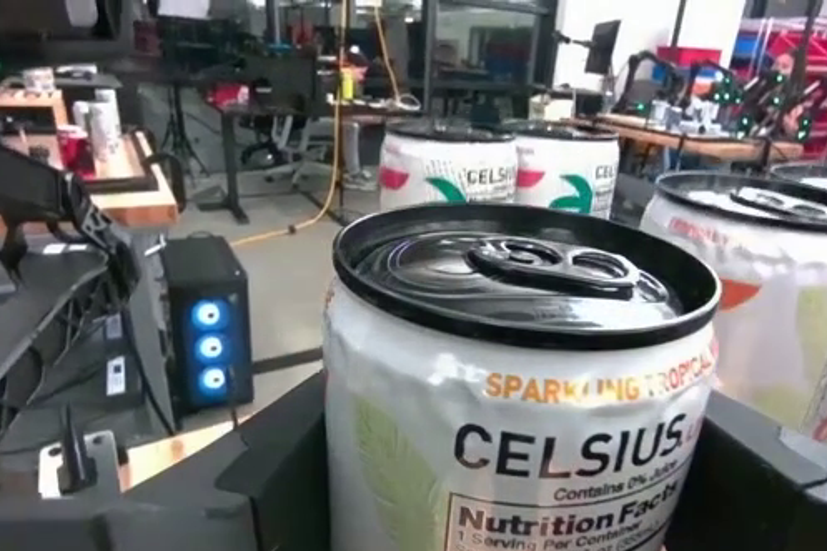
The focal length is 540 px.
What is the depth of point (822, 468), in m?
0.063
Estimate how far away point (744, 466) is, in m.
0.069
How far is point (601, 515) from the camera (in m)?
0.067
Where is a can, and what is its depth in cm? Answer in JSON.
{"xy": [521, 415], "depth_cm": 6.1}
